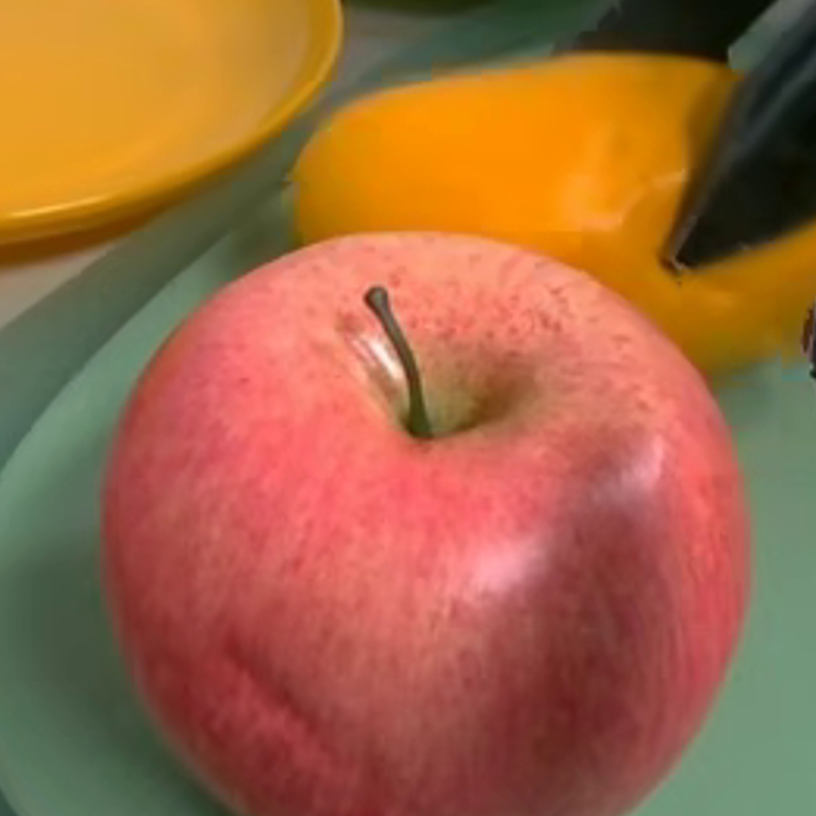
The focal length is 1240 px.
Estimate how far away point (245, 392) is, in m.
0.131
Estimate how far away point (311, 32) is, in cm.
30.8
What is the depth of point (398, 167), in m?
0.210
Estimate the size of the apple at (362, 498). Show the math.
Physical span ≈ 6.9 cm
Edges: (173, 332), (669, 767)
Span in the image = √((669 − 173)² + (767 − 332)²) = 660 px
